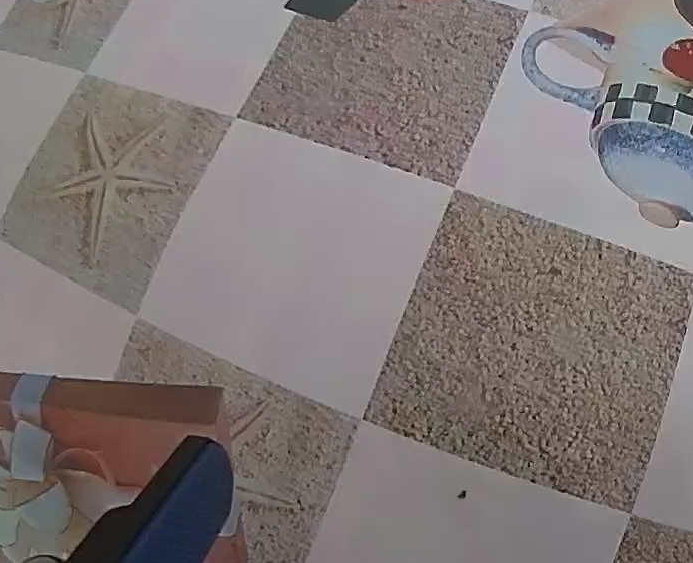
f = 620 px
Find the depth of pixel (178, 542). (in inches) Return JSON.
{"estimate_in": 3.6}
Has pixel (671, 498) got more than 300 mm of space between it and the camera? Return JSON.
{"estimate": false}
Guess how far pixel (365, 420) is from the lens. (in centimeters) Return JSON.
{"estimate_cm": 14.1}
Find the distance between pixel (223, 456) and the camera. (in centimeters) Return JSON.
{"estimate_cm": 11.1}
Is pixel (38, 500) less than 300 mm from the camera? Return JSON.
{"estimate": true}
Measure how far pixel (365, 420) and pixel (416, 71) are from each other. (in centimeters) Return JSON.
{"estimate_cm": 9.4}
